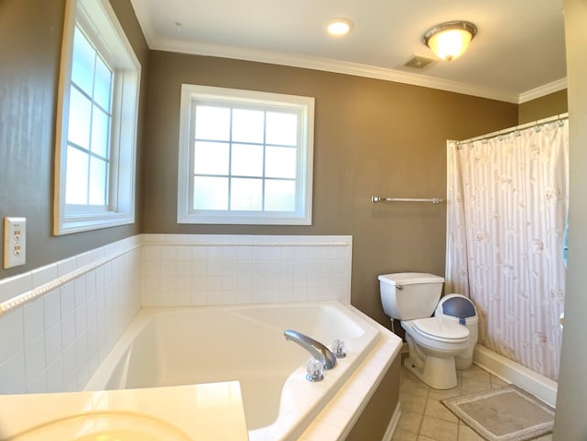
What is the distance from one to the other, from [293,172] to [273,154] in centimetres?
21

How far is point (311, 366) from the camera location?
4.21 ft

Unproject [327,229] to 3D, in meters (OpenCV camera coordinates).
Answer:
(0.27, 0.07, 2.42)

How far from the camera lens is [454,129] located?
8.88 feet

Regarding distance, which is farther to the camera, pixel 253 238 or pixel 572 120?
pixel 253 238

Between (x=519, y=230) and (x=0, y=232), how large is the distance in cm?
274

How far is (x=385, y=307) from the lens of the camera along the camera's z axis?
244 cm

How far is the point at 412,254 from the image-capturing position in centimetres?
262

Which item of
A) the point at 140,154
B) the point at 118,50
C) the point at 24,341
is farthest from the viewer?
the point at 140,154

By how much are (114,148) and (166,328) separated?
1177mm

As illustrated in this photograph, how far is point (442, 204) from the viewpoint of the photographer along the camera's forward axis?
106 inches

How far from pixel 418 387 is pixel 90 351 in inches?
79.4

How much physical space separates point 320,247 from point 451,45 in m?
1.60

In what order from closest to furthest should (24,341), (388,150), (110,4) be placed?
(24,341) → (110,4) → (388,150)

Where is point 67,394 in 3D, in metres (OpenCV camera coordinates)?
(-0.48, 0.37, 0.64)

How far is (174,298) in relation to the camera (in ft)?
7.12

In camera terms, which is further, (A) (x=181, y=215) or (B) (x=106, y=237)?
(A) (x=181, y=215)

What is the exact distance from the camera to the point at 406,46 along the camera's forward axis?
2099 millimetres

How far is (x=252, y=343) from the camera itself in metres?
2.10

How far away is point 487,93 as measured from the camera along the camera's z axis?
276 centimetres

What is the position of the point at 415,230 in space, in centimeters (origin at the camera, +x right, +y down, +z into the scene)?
(105, 8, 262)

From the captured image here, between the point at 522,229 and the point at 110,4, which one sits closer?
the point at 110,4

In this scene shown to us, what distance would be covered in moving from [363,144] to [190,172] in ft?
4.52
